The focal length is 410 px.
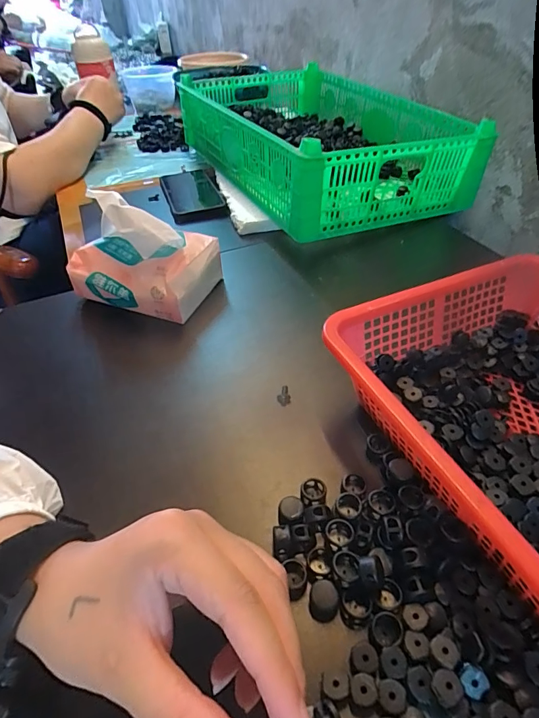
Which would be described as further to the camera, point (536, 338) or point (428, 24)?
point (428, 24)

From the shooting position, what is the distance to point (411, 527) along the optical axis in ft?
0.796

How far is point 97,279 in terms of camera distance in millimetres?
412

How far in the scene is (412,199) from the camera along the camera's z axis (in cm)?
53.9

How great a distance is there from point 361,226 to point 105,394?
14.84 inches

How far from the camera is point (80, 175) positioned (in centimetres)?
72.0

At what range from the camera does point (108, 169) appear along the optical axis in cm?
74.9

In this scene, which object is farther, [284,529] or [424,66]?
[424,66]

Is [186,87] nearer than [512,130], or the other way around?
[512,130]

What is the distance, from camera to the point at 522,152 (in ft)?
1.793

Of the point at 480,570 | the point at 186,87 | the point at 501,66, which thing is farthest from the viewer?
the point at 186,87

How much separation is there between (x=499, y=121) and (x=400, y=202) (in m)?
0.184

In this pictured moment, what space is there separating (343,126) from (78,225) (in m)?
0.506

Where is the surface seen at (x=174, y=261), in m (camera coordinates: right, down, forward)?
(-0.094, -0.097, 0.405)

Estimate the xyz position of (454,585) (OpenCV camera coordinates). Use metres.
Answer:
(0.104, 0.128, 0.230)

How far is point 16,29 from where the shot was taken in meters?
1.854

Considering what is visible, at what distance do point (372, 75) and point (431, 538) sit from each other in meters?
0.827

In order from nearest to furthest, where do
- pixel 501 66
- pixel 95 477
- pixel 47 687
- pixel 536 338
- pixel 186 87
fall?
pixel 47 687 < pixel 95 477 < pixel 536 338 < pixel 501 66 < pixel 186 87

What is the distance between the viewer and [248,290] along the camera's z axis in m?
0.457

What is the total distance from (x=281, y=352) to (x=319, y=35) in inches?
32.05

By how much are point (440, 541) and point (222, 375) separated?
0.213 metres

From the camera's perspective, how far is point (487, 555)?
237mm

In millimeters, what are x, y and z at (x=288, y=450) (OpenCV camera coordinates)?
(15, 69, 307)
